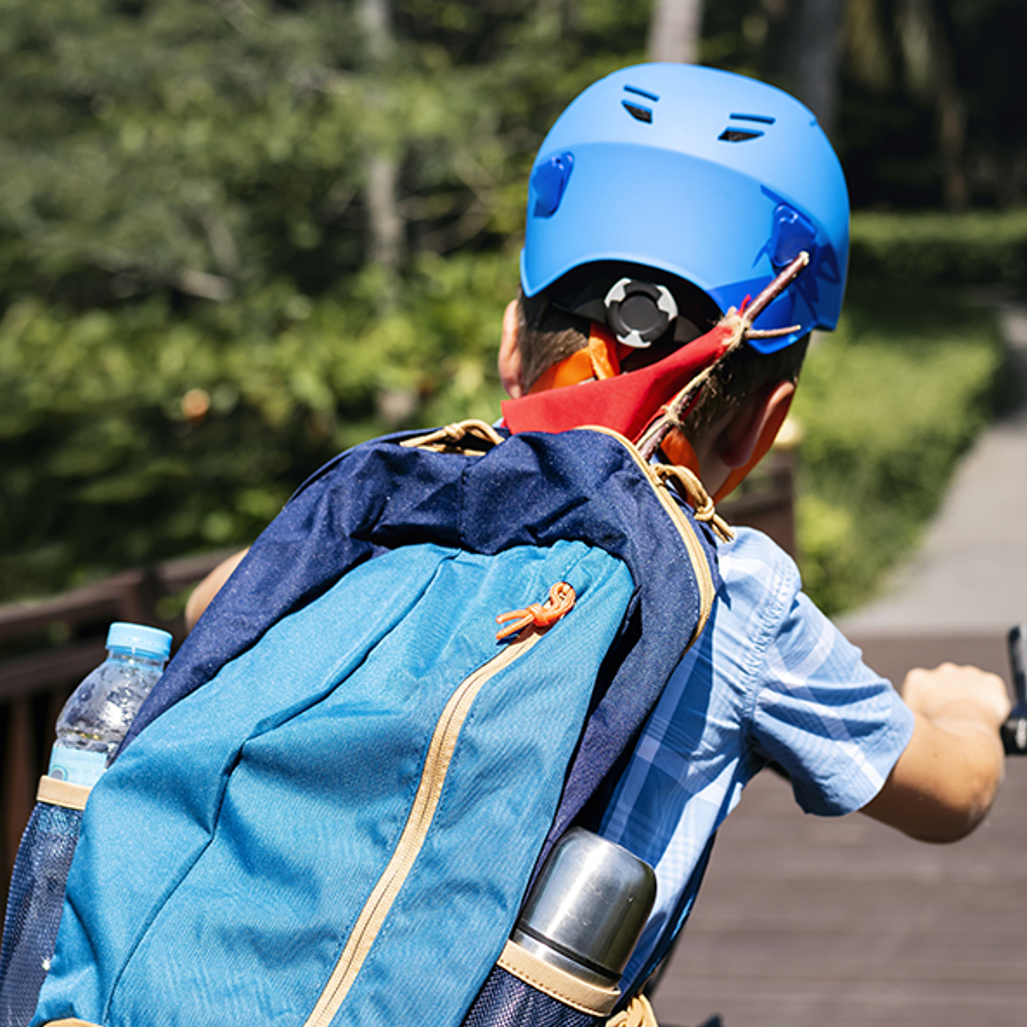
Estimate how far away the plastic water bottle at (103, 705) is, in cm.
162.0
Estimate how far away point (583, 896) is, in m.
1.312
